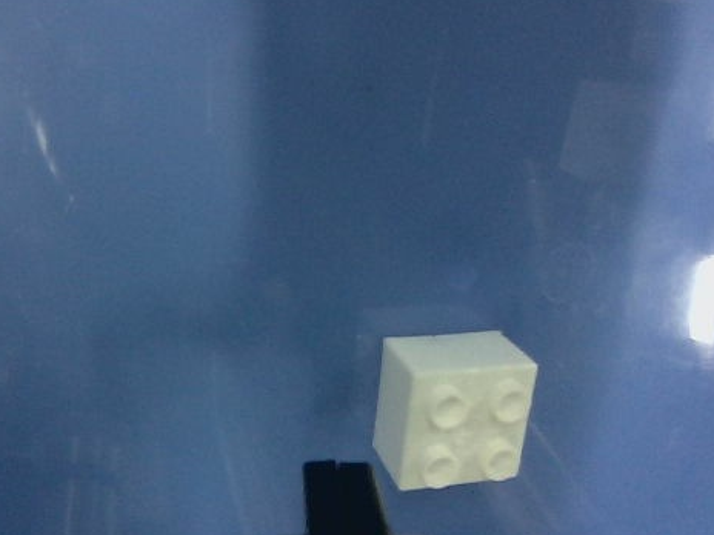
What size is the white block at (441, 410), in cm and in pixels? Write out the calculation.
Real size ~ 3.7 cm
Edges: (377, 415), (530, 405)
Size in pixels = sqrt((530 - 377)**2 + (415 - 405)**2) = 153 px
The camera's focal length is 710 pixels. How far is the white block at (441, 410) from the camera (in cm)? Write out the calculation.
Depth = focal length * real size / size in pixels = 710 * 3.7 / 153 = 17.2 cm
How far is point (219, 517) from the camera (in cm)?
18.7
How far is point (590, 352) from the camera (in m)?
0.197
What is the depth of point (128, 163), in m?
0.154
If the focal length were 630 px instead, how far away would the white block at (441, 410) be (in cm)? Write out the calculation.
Depth = focal length * real size / size in pixels = 630 * 3.7 / 153 = 15.2 cm
